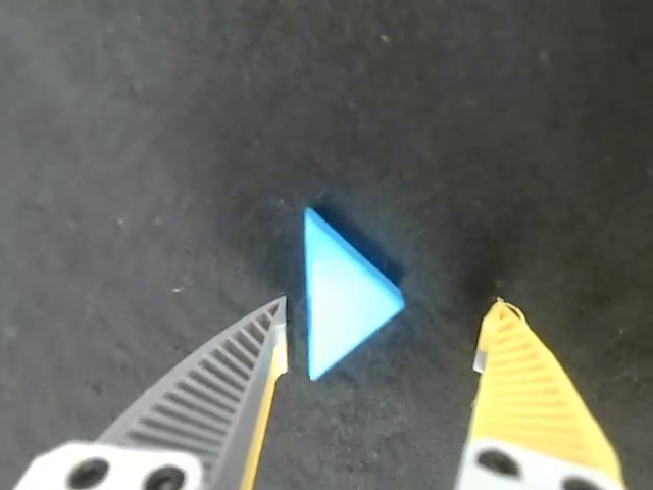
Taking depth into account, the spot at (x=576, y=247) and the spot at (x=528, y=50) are 4.9 centimetres apart.
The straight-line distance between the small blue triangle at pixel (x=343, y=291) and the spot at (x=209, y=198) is 3.8 centimetres.
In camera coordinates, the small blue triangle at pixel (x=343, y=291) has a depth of 10.8 centimetres.
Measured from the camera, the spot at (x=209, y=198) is 10.8 centimetres away.
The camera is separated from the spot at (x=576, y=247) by 11.3 centimetres.
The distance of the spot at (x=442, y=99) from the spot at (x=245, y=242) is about 5.5 centimetres.
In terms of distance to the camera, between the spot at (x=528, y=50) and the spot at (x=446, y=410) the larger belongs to the spot at (x=446, y=410).
